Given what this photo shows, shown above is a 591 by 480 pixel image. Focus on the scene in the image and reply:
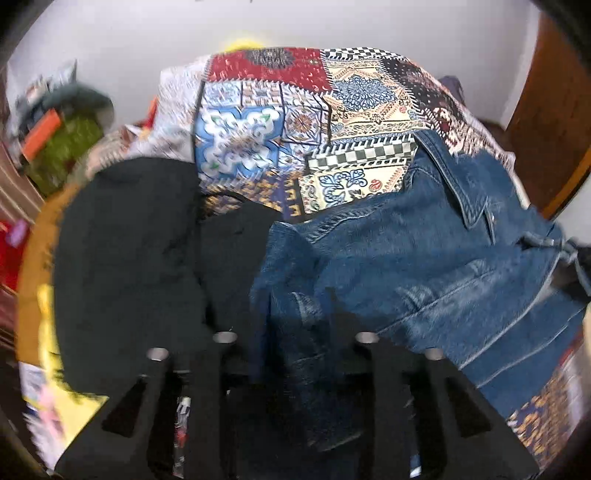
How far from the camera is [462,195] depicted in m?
0.17

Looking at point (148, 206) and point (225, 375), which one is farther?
point (148, 206)

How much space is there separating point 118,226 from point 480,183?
1.195 ft

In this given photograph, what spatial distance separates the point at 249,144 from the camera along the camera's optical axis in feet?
1.01

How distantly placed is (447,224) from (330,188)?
0.404 feet

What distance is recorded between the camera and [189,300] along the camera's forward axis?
0.14m

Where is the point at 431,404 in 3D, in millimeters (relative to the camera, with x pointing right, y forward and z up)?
(40, 44, -50)

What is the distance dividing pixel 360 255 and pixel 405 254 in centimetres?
3.7

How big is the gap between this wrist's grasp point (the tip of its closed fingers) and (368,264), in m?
0.06

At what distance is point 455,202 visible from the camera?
171mm

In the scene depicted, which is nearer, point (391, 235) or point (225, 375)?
point (225, 375)

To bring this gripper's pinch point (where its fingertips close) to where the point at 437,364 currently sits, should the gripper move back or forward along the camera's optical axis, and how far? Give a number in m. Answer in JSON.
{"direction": "back", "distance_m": 0.072}

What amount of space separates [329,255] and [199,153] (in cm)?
24.4

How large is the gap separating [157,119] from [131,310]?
1.062 ft

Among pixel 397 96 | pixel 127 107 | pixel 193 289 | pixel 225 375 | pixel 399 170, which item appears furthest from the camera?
pixel 127 107

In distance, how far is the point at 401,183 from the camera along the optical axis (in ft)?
0.69

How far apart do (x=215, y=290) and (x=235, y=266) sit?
0.89 inches

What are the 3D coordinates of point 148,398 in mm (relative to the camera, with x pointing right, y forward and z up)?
(-44, 44, -48)

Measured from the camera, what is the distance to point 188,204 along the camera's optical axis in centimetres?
19.7

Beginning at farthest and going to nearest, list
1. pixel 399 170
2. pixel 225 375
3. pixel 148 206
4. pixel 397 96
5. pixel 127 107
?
pixel 127 107
pixel 397 96
pixel 399 170
pixel 148 206
pixel 225 375

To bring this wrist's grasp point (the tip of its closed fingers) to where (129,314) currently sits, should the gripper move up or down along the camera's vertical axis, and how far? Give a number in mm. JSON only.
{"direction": "down", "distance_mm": 19}

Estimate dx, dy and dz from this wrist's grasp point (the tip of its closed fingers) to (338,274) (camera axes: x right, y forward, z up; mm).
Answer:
(29, 20, 10)

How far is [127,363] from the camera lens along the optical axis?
10.0 centimetres

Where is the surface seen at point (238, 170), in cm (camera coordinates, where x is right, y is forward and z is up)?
(-8.6, 31.9, 10.0)

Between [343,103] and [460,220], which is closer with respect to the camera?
[460,220]

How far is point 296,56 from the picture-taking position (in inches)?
15.16

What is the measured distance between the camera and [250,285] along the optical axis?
0.14 meters
